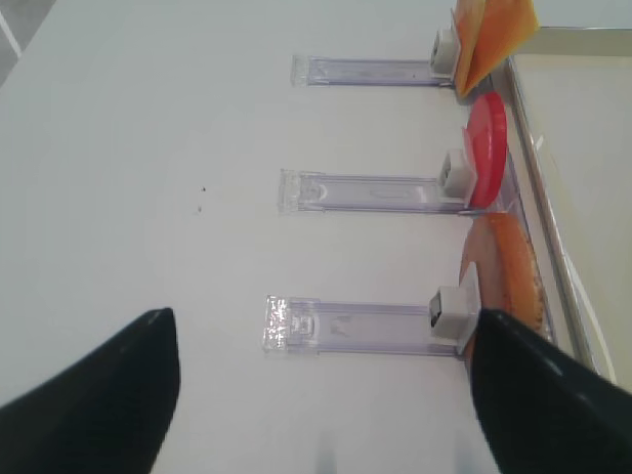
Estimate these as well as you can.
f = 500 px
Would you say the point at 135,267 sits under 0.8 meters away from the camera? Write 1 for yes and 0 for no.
1

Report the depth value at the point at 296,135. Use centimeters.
44 centimeters

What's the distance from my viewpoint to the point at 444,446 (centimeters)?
30 centimeters

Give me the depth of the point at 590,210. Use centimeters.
39 centimeters

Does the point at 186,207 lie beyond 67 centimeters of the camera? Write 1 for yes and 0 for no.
0

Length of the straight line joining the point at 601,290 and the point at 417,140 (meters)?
0.18 meters

